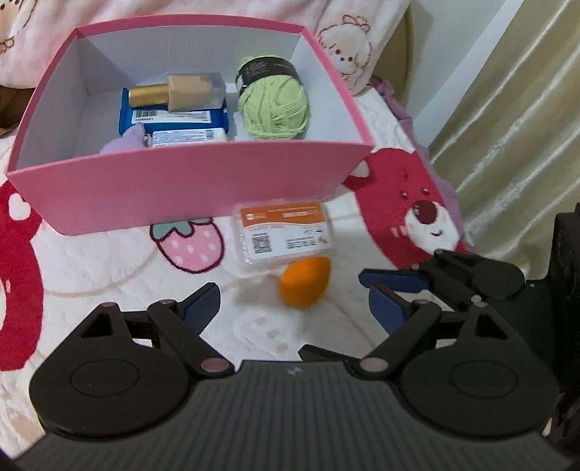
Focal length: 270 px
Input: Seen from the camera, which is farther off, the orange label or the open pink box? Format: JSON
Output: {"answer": "orange label"}
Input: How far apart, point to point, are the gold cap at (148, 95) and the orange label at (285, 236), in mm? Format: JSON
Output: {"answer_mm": 212}
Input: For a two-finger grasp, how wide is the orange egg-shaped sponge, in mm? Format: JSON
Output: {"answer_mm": 46}
